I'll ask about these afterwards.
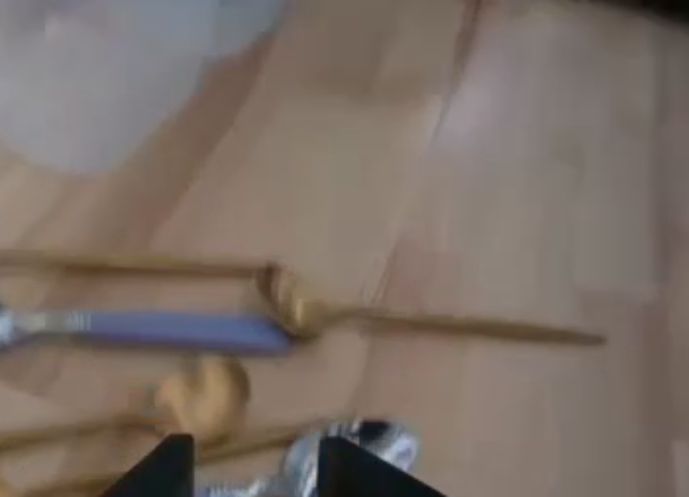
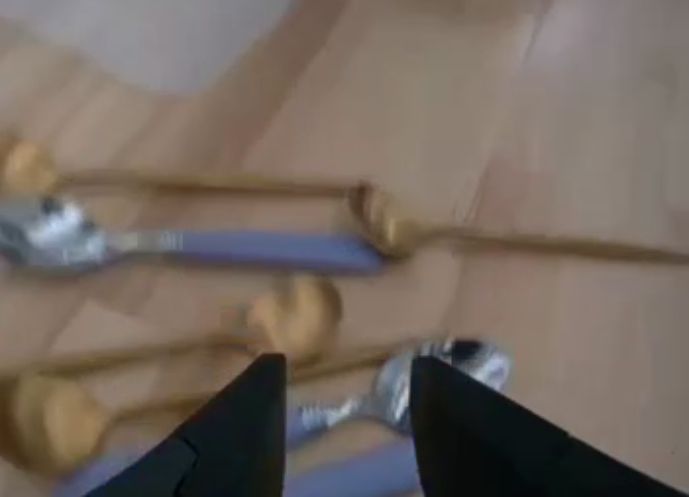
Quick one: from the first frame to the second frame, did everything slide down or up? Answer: up
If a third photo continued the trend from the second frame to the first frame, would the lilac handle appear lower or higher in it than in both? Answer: lower
